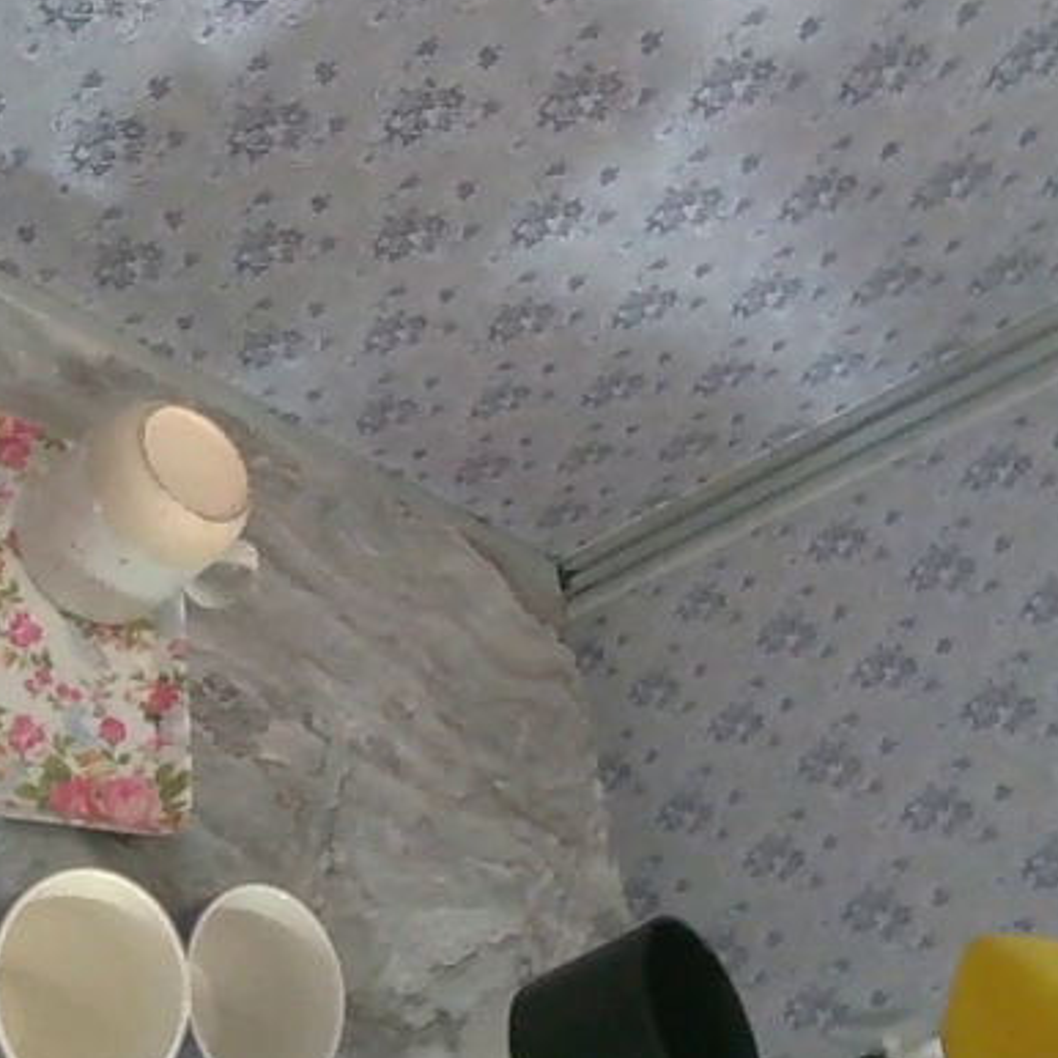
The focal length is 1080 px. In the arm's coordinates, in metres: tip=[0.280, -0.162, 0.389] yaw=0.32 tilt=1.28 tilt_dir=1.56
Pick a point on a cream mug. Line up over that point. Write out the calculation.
Cream mug: at (152, 508)
Where the gripper would land: left of the picture
Gap right in the picture: about 0.117 m
Gap up in the picture: about 0.317 m
Picture right, in the arm's axes = (cos(yaw), sin(yaw)) = (cos(0.32), sin(0.32)) = (0.949, 0.315)
Picture up, in the arm's axes = (-sin(yaw), cos(yaw)) = (-0.315, 0.949)
Move = gap right * picture right + gap up * picture up = 0.117 * (0.949, 0.315) + 0.317 * (-0.315, 0.949) = (0.011, 0.338) m
Goal = tip + move = (0.280, -0.162) + (0.011, 0.338) = (0.291, 0.176) m
Distance to move = sqrt(0.011^2 + 0.338^2) = 0.338 m
Lined up before moving (within 0.02 m)? 0.338 >= 0.02, so no
